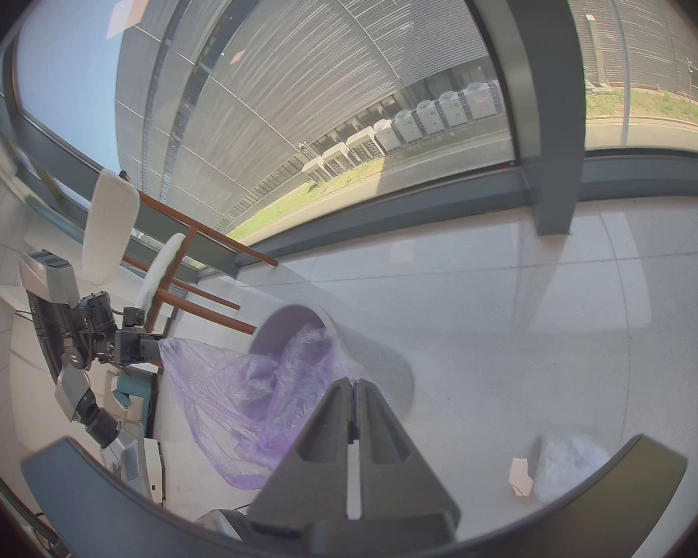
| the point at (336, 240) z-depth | 25.8 in. |
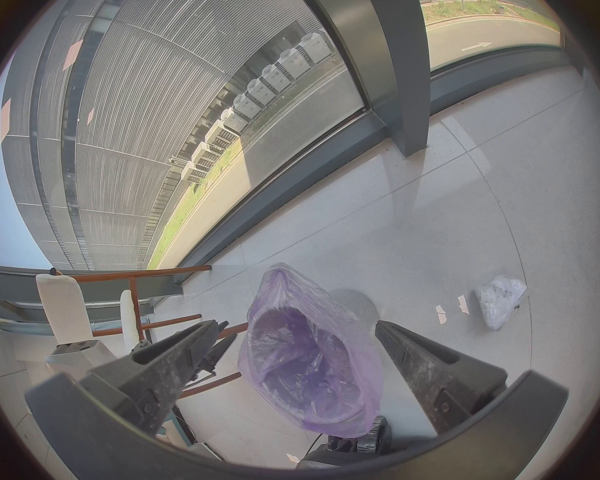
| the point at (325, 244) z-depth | 17.4 in. |
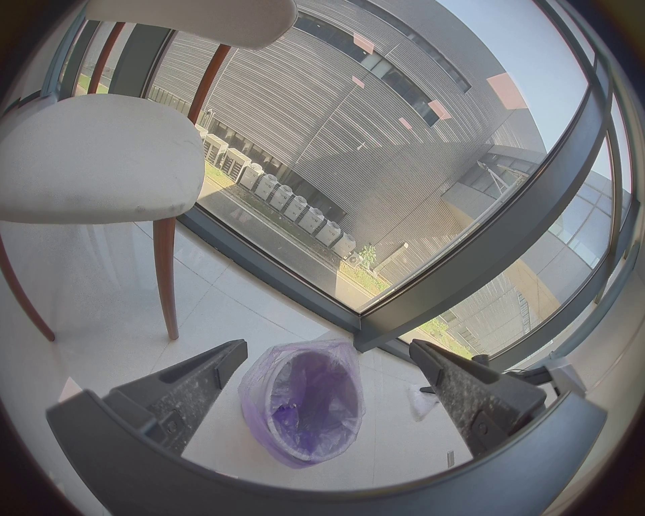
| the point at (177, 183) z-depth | 5.3 in. |
